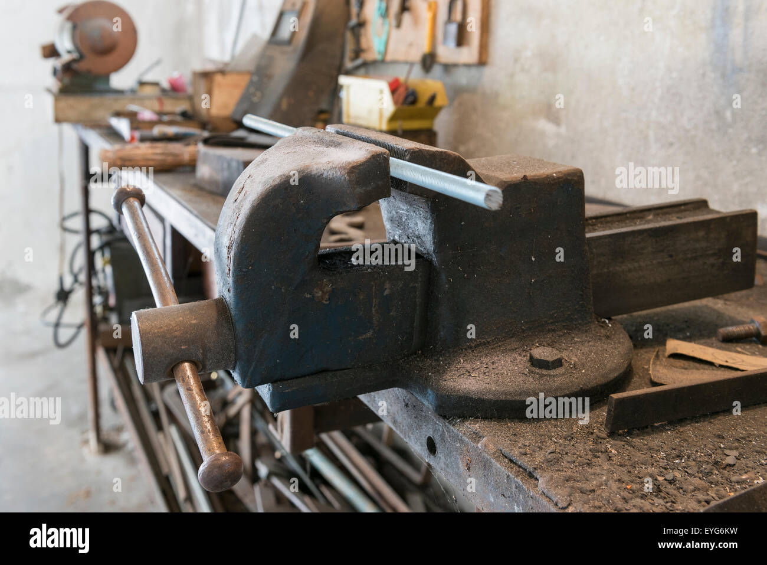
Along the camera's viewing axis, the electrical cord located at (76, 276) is 232.4 cm out.
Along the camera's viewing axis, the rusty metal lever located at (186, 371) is 97.6 cm out.
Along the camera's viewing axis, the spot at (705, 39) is 134.6 cm out.
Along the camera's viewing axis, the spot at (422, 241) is 103.1 cm out.
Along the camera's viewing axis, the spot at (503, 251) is 103.8 cm out.
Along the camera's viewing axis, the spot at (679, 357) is 109.8 cm out.
